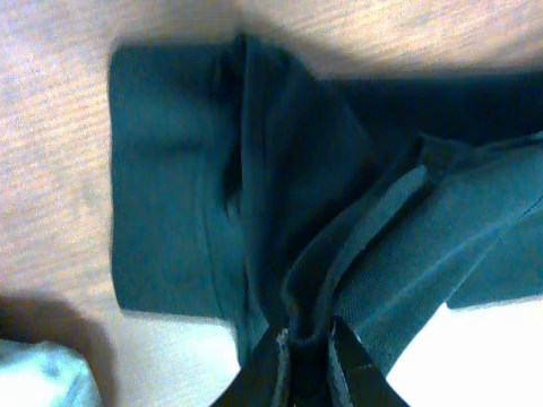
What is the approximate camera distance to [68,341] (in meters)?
0.260

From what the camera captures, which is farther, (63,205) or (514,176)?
(63,205)

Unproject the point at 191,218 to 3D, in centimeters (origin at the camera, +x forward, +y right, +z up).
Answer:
(24.3, -5.1, -1.0)

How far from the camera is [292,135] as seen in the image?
0.774ft

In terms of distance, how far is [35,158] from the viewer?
24.8 centimetres

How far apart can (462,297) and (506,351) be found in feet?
0.202

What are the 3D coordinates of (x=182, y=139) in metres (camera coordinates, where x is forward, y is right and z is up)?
(0.240, -0.055, 0.040)

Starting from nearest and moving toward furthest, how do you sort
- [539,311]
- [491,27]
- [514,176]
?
1. [514,176]
2. [491,27]
3. [539,311]

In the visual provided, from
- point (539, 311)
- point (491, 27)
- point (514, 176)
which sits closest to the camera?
point (514, 176)

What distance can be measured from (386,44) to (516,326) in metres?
0.231

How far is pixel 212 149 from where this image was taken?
9.41 inches

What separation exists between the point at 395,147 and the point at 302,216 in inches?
3.10

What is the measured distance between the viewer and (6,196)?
250 mm

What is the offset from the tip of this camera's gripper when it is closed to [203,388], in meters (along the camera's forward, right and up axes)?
(0.170, -0.057, -0.097)

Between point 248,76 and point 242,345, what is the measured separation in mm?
178

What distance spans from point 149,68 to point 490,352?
31.4 cm

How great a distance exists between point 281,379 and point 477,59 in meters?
0.260

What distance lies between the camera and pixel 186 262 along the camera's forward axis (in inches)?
9.72

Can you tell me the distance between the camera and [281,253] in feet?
0.765

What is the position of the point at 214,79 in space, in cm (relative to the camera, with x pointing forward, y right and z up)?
(23.5, -3.5, 7.8)

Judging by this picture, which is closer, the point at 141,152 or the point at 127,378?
the point at 141,152

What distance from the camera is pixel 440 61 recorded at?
241 millimetres

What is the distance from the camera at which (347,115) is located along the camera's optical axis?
23.7 cm

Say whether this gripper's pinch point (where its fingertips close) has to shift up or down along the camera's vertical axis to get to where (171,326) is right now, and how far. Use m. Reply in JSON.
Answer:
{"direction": "down", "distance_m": 0.050}

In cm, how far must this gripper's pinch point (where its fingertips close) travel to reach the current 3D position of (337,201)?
14.5

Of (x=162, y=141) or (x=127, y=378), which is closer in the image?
(x=162, y=141)

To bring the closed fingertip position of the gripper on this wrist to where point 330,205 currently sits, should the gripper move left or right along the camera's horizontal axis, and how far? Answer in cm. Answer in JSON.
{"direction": "right", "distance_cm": 2.9}
